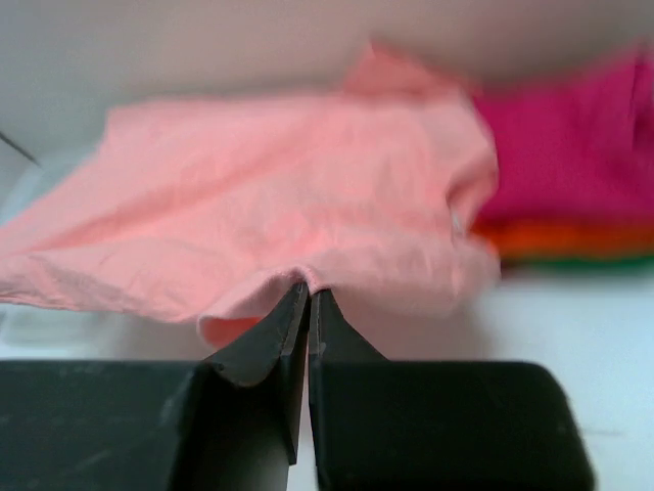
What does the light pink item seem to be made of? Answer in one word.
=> Fabric
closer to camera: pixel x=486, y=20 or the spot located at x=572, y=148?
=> the spot located at x=572, y=148
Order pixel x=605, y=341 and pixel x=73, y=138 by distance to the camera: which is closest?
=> pixel x=605, y=341
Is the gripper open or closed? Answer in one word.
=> Closed
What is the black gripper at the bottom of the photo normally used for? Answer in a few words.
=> Grasping and holding things
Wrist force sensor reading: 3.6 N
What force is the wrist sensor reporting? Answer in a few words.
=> 3.6 N
